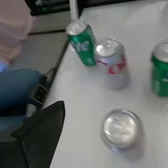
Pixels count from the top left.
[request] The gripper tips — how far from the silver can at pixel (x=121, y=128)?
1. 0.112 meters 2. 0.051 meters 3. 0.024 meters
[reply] 1
